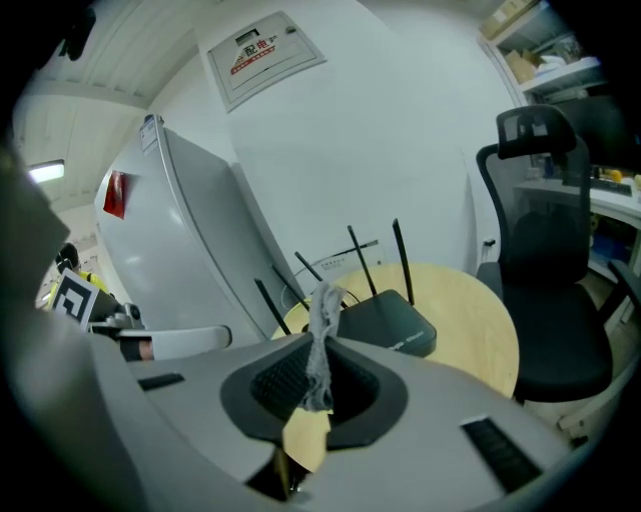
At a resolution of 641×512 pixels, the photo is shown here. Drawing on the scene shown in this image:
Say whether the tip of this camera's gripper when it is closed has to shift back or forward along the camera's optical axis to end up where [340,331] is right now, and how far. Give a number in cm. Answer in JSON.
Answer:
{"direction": "forward", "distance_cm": 19.5}

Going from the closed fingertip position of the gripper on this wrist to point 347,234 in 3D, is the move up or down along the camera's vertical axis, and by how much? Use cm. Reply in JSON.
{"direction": "up", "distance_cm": 13.4}

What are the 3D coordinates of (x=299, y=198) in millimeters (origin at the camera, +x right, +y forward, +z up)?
(-83, 583, 224)

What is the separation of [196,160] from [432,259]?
1094 millimetres

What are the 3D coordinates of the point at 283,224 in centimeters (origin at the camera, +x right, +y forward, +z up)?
(-15.6, 62.7, 12.6)

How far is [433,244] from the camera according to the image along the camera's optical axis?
0.579 metres

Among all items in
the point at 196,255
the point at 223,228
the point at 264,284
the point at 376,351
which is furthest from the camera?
the point at 264,284

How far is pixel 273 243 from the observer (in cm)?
88.5

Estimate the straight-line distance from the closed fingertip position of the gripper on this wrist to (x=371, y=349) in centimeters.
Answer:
4.6

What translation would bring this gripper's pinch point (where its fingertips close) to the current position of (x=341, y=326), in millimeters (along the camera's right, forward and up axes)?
(52, 207, -107)

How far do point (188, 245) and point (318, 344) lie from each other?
0.441m

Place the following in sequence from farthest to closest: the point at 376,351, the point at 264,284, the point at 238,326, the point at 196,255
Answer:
1. the point at 264,284
2. the point at 238,326
3. the point at 196,255
4. the point at 376,351

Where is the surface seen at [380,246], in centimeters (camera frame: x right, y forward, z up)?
(24.5, 59.7, 3.1)

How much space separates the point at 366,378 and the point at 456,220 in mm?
776

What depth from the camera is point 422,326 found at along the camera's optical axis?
0.224 m

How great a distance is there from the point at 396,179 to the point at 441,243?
1.152 ft

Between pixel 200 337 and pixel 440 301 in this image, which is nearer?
pixel 200 337

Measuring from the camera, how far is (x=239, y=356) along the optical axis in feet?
0.206

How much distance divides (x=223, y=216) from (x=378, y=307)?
2.088 ft

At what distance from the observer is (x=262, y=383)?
0.176 ft

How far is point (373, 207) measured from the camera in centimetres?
56.4

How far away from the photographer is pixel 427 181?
0.501 meters

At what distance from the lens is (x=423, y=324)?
227 mm

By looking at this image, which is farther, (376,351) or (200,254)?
(200,254)

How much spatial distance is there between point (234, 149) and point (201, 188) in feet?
0.810

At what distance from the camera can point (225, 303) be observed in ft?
1.272

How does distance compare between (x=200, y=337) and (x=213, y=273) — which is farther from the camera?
(x=213, y=273)
